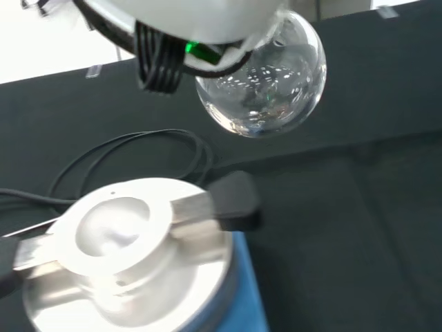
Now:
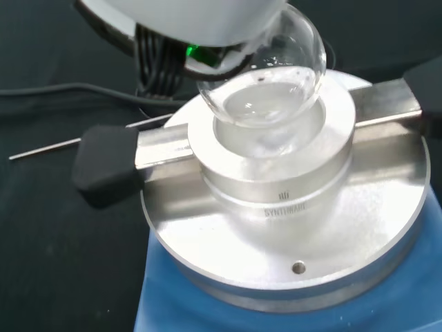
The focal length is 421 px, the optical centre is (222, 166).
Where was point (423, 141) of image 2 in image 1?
[225, 232]
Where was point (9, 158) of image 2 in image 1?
out of view
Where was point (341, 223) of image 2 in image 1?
[167, 298]
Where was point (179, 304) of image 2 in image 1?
out of view
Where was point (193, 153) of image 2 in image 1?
[58, 256]
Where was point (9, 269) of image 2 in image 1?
out of view
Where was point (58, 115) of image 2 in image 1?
out of view
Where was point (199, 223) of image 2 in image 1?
[66, 308]
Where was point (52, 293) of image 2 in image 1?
out of view
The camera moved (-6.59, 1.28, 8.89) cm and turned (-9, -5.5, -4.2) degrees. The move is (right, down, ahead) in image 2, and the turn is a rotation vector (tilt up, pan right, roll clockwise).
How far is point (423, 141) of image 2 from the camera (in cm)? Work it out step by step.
Same point in image 1: (225, 232)
Lens distortion: small
Corrected for the turn = (225, 232) rotated by (9, 5.5, 4.2) degrees = (263, 167)
Parallax in x = 263 - 423 = -160 px
Pixels from centre = 263 - 222 = 41 px
Depth = (focal length * move right - pixels from centre * move ahead) / parallax = (421 * (-6.59) - 41 * 8.89) / (-160) = (-2774.39 - 364.49) / (-160) = -3138.88 / (-160) = 19.6 cm
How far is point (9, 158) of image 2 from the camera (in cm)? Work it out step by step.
Same point in image 1: out of view, so can't triangulate
Depth ≈ 38.3 cm
